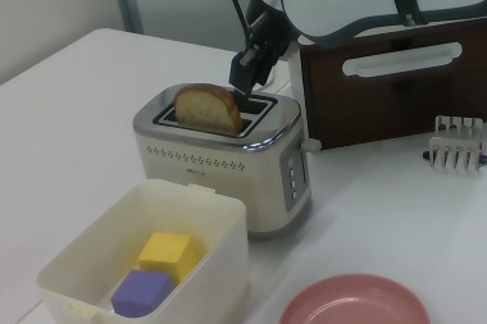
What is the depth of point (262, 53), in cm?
96.9
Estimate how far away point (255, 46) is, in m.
0.97
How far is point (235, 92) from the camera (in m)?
1.03
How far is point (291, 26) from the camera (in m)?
0.94
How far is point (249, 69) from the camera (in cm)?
95.5
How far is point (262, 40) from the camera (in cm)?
95.8
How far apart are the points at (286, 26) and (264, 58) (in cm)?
7.1
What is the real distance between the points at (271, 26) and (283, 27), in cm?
1.6
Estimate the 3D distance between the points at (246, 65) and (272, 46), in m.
0.05
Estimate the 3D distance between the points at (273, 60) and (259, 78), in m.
0.04
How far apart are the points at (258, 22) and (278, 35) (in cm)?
2.9
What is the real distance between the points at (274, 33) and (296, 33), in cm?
2.9
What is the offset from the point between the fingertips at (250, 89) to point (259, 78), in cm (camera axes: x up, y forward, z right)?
1.5, 1.5, 1.1
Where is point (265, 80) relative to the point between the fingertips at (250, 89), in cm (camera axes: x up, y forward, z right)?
1.3, 1.1, 2.0
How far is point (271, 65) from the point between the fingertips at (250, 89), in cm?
4.3
